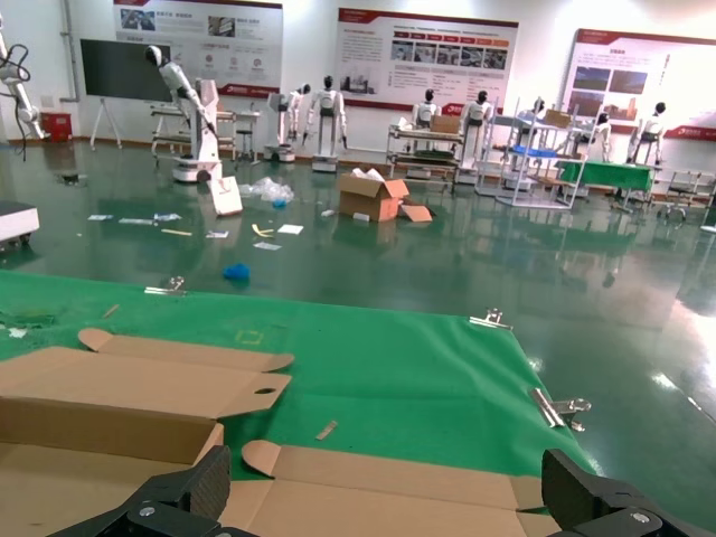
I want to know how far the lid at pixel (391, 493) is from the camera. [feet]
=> 1.4
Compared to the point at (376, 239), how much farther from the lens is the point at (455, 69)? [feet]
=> 7.4
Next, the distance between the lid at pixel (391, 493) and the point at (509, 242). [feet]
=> 12.7
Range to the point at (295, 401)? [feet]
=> 1.8
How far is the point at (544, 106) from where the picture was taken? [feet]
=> 19.5
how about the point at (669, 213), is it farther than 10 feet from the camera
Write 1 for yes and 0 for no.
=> 1
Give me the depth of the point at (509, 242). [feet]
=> 13.2
